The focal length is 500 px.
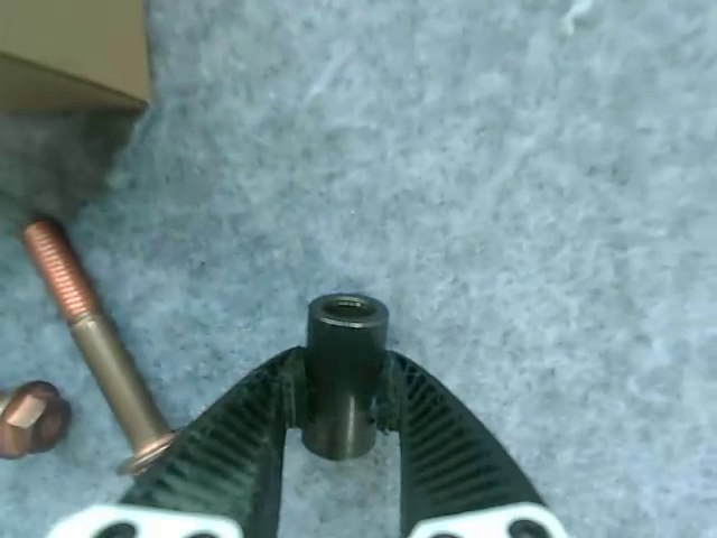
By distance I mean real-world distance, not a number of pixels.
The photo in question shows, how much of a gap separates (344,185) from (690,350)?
9.1 centimetres

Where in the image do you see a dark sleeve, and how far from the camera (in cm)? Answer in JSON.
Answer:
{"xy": [348, 325], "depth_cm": 10.6}

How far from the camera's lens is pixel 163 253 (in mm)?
130

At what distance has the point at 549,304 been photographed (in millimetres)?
122

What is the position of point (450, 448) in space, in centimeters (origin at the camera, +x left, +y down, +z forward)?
(-1.4, 3.2, 9.1)

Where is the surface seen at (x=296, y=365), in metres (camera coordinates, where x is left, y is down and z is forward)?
(0.017, 0.022, 0.113)

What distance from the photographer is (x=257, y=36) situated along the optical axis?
12.0 centimetres

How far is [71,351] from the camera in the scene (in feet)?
0.45

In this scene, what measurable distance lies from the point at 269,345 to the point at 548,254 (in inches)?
2.89

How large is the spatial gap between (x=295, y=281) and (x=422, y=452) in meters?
0.06

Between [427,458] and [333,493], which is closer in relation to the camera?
[427,458]

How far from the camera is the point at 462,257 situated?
12.3 cm

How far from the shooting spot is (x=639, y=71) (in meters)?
0.11

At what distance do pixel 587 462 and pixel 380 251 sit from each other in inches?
2.92

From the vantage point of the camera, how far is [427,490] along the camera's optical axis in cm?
8.3

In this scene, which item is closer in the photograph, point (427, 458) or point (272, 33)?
point (427, 458)

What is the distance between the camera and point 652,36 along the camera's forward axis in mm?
111
